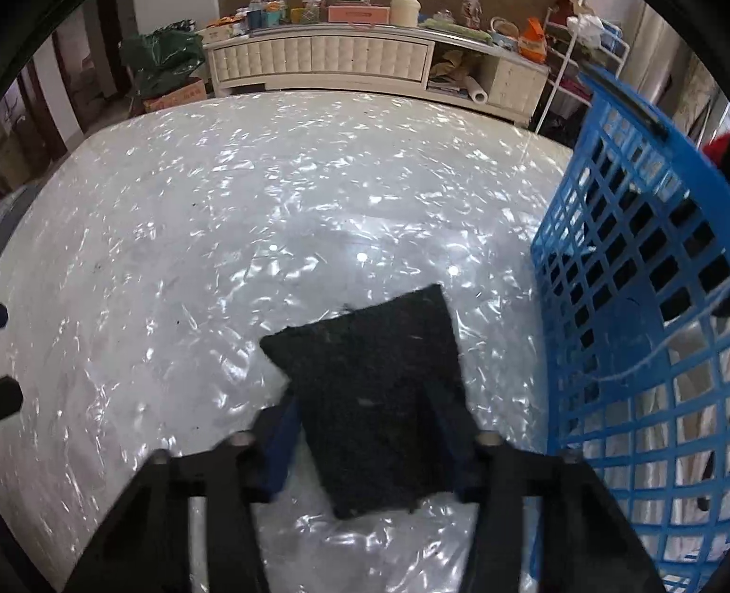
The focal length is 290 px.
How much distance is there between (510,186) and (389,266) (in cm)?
14.0

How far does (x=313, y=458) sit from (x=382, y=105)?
32.0 centimetres

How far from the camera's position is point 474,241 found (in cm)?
16.9

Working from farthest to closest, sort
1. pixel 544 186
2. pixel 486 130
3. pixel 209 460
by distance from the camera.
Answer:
1. pixel 486 130
2. pixel 544 186
3. pixel 209 460

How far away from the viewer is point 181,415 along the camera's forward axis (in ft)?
0.36

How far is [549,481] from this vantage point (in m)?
0.06

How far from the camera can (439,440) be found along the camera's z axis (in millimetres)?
84

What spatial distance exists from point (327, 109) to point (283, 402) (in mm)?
281

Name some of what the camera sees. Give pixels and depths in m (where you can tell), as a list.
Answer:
- blue plastic lattice basket (646,319)
- shiny white table (221,224): 0.167 m

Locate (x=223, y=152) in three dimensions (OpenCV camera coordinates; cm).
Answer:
(-12.5, -12.9, 21.2)

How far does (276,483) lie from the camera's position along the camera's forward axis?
68mm

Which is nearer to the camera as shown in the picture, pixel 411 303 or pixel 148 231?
pixel 411 303

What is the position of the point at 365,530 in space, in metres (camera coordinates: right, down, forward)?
(0.000, 0.097, 0.090)

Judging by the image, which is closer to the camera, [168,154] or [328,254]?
[328,254]

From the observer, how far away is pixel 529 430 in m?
0.11

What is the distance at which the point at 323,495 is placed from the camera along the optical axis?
0.10 metres

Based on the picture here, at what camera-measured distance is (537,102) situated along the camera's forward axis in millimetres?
1027

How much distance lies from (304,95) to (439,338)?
1.039 feet
